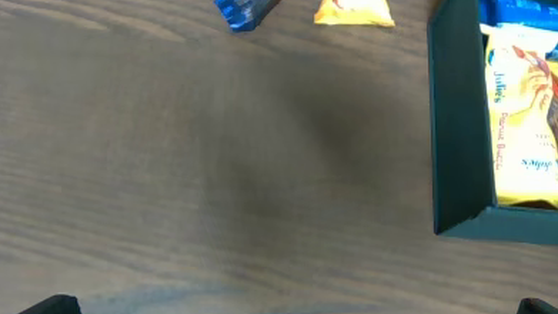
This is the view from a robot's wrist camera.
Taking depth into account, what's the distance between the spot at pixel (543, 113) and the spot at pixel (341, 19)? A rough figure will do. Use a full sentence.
The actual distance between the spot at pixel (543, 113) and the spot at pixel (341, 19) is close to 17 centimeters.
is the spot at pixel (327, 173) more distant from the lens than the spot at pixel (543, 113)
Yes
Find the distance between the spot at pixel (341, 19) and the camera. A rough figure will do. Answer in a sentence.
The camera's distance to the spot at pixel (341, 19) comes out to 38 centimeters.
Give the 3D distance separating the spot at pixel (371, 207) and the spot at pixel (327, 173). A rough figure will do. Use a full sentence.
Going straight from the spot at pixel (371, 207) to the spot at pixel (327, 173) covers 4 centimeters.
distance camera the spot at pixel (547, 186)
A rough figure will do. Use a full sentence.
The spot at pixel (547, 186) is at a depth of 27 centimeters.
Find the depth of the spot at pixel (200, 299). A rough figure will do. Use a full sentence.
Along the camera's viewing axis, the spot at pixel (200, 299) is 30 centimeters out.
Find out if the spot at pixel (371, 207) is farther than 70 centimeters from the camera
No
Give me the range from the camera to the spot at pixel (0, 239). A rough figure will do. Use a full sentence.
The camera sees the spot at pixel (0, 239) at a depth of 31 centimeters.
